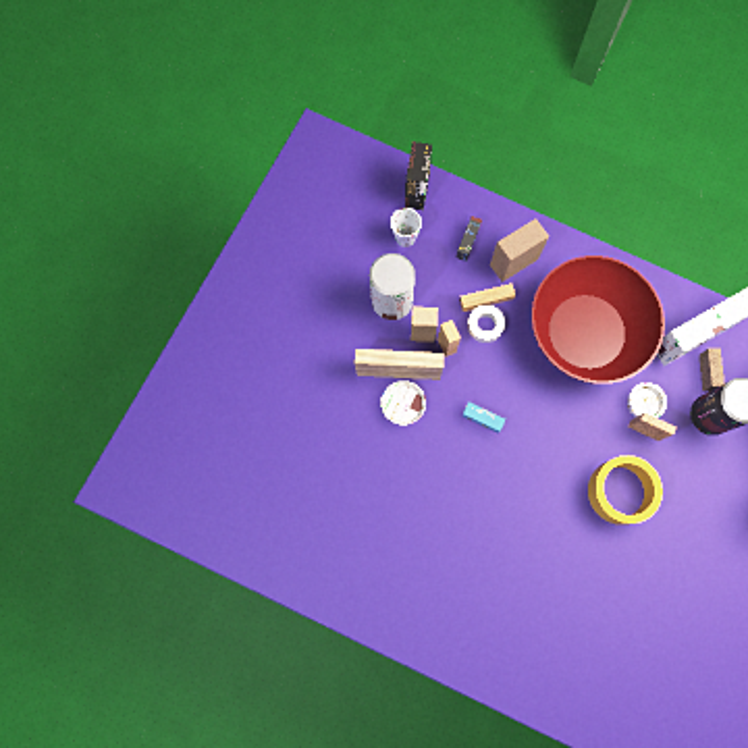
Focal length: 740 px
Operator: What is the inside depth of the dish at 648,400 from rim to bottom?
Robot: 17 mm.
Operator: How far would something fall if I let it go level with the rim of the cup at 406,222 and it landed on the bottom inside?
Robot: 56 mm.
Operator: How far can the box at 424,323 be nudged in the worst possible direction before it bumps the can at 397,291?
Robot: 16 mm.
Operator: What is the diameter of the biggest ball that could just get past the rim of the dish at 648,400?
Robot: 48 mm.
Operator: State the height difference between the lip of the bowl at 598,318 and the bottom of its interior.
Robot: 68 mm.
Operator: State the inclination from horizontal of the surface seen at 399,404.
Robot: 1°.
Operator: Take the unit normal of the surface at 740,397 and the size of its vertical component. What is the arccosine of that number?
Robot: 0°.
